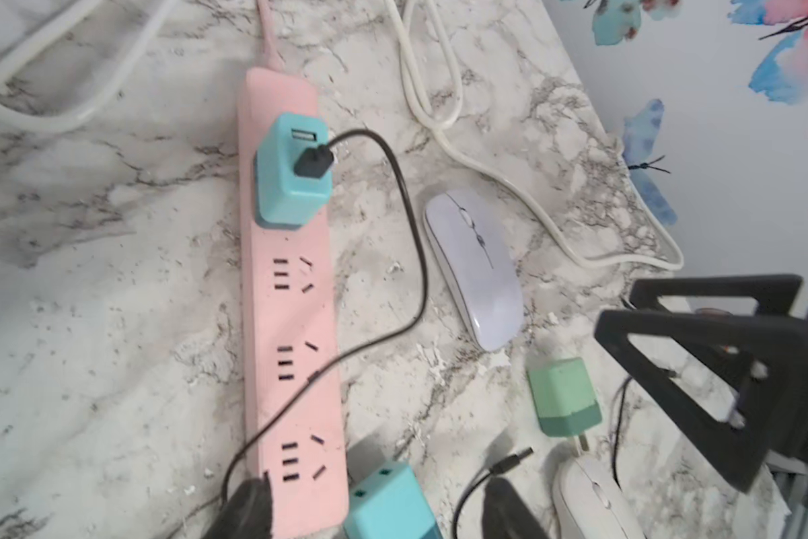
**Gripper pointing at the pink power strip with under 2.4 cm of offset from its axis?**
Nope

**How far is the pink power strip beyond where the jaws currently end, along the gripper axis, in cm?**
Approximately 13.9 cm

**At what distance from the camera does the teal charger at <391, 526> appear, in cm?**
Approximately 22.9 cm

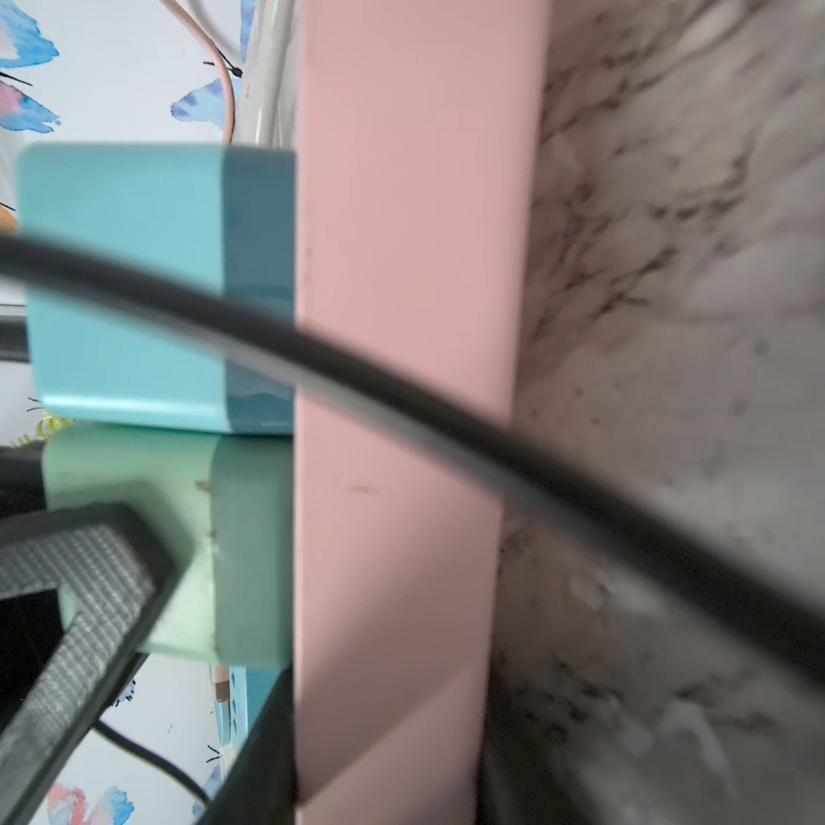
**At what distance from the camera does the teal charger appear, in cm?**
Approximately 6.1 cm

